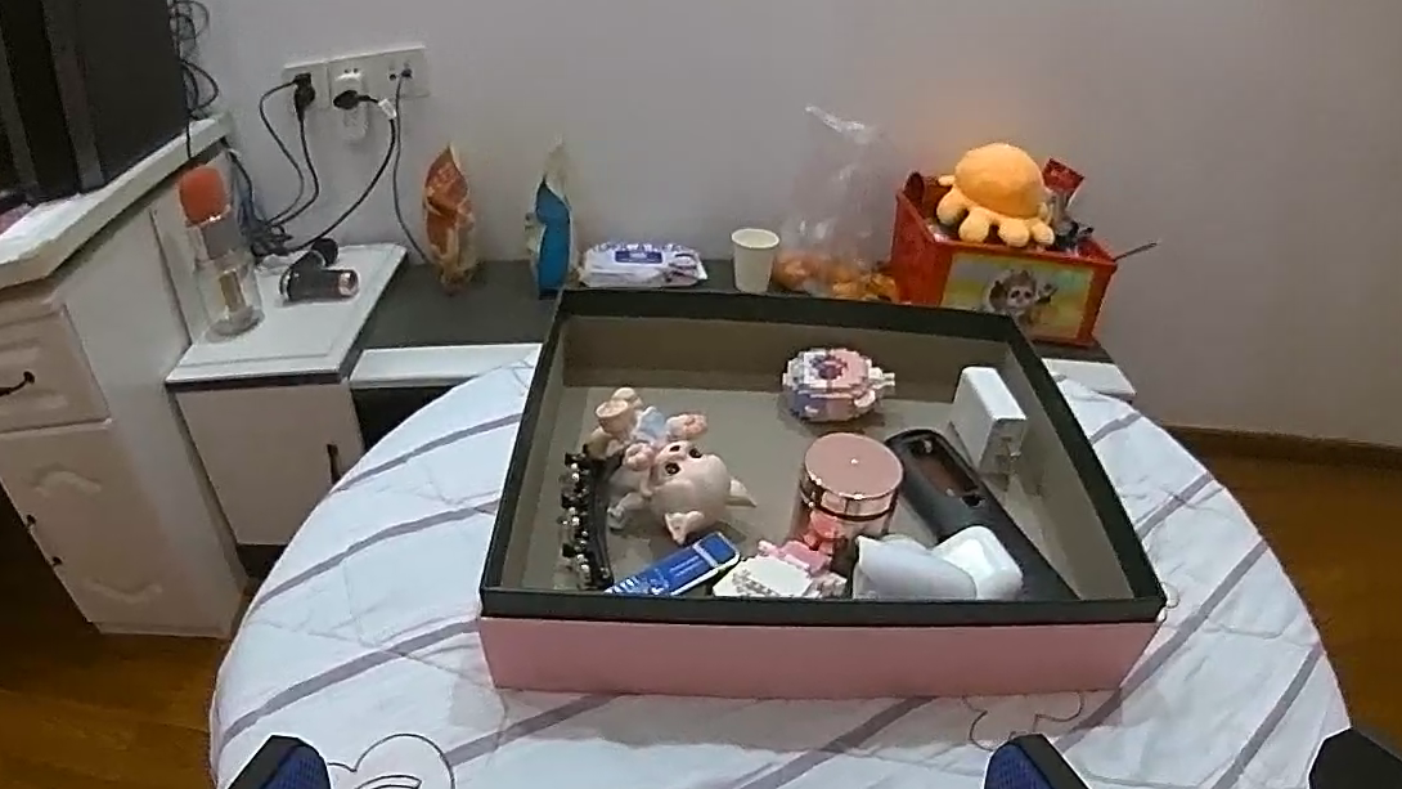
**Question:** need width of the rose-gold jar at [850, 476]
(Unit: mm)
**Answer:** About 42 millimetres across.

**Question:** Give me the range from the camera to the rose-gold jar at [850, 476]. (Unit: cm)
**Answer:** That's 33.4 centimetres.

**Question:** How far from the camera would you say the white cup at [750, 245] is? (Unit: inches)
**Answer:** 46.1 inches or so.

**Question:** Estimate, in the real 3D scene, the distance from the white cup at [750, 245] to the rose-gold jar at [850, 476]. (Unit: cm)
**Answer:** The distance is about 93.1 centimetres.

